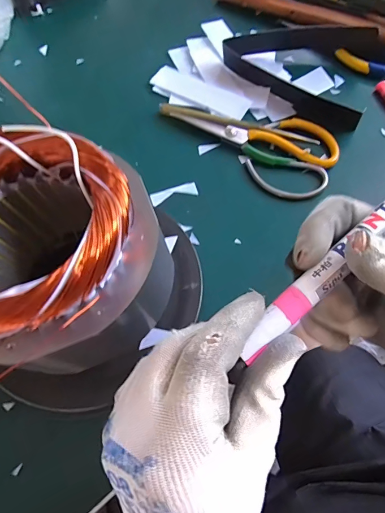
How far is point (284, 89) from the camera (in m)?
0.420
